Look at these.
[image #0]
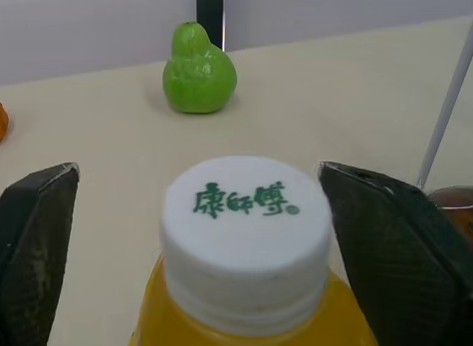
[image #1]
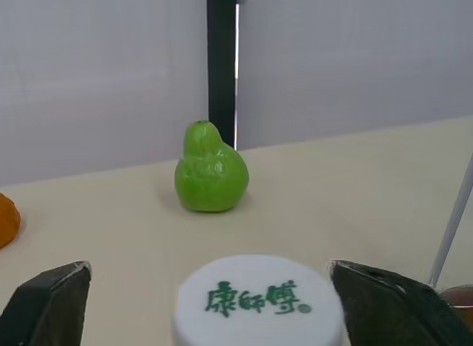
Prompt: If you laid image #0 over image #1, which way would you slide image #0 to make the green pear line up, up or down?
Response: down

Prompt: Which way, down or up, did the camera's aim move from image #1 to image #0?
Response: down

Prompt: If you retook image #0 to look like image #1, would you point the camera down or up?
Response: up

